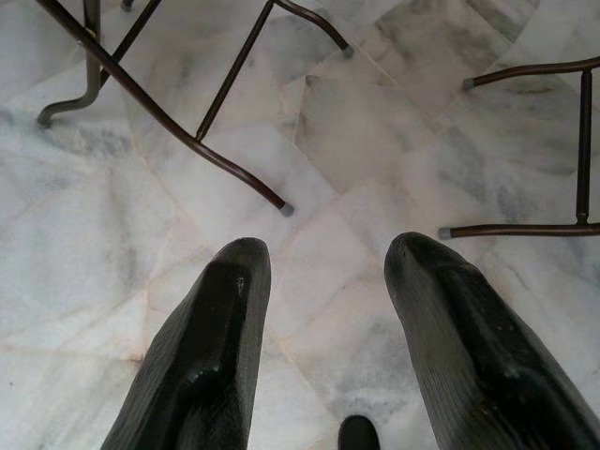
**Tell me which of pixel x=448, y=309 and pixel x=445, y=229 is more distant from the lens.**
Pixel x=445, y=229

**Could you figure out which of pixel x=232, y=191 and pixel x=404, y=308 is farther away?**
Pixel x=232, y=191

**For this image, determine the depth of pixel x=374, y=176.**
86.8 cm

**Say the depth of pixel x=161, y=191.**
85.2 cm

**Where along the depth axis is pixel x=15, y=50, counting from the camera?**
100.1 cm

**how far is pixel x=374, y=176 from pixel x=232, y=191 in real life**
32.0 cm

